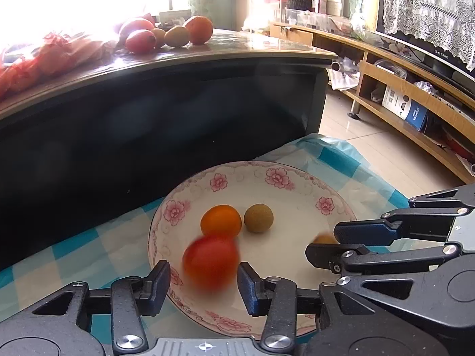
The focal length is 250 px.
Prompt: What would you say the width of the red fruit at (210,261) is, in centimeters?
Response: The breadth of the red fruit at (210,261) is about 4.1 centimeters.

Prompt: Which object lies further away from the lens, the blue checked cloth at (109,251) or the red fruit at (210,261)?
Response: In this photo, of the blue checked cloth at (109,251) and the red fruit at (210,261), the more distant one is the blue checked cloth.

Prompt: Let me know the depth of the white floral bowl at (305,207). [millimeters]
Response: The white floral bowl at (305,207) appears at a camera distance of 227 millimeters.

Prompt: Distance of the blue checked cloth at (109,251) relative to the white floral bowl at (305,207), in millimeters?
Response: The white floral bowl at (305,207) and the blue checked cloth at (109,251) sit about 189 millimeters from each other.

